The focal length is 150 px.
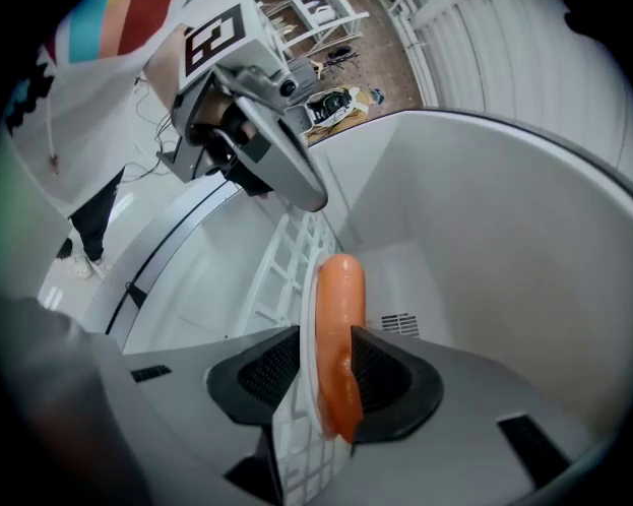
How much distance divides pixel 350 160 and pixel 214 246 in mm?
304

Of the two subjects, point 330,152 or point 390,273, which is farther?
point 390,273

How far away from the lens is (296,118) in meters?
1.148

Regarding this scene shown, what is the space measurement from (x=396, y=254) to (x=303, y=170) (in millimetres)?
213

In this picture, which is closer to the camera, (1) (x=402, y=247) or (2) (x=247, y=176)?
(2) (x=247, y=176)

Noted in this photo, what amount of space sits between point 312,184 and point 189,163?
12.8cm

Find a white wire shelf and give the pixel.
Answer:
[294, 253]

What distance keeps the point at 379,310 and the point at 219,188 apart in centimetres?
53.4

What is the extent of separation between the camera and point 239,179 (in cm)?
14.7

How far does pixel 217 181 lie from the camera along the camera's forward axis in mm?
416

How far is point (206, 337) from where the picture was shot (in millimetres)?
252

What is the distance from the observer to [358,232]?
0.248 meters

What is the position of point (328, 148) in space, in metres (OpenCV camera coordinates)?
(0.014, -0.126, 0.164)

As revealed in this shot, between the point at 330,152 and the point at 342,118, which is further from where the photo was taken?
the point at 342,118

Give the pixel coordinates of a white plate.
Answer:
[309,345]

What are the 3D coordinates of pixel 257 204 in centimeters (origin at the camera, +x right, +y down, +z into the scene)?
(-9.2, -7.5, 22.6)

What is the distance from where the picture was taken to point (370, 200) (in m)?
0.205

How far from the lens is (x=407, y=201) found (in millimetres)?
193

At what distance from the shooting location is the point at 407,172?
0.537ft
